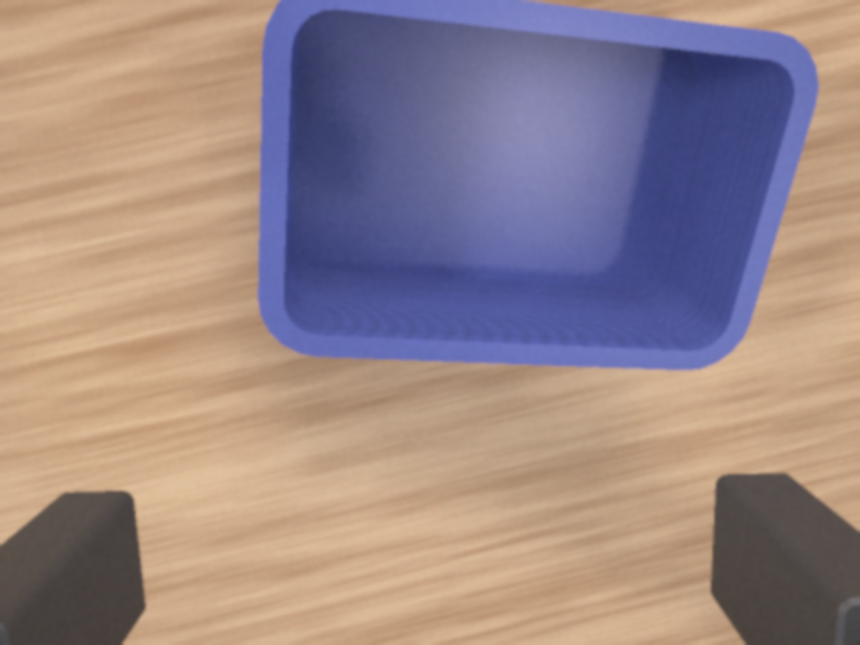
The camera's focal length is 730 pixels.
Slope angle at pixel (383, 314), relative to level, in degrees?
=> Approx. 90°
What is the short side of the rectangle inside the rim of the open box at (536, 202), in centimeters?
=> Approx. 8.4 cm
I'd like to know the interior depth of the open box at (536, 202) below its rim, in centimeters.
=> Approx. 5.5 cm
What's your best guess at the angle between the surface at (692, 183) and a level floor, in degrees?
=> Approx. 90°
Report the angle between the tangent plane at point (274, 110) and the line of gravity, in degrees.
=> Approx. 90°
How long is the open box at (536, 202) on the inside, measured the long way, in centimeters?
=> Approx. 13.1 cm
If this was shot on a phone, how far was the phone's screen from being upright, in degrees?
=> Approx. 65°
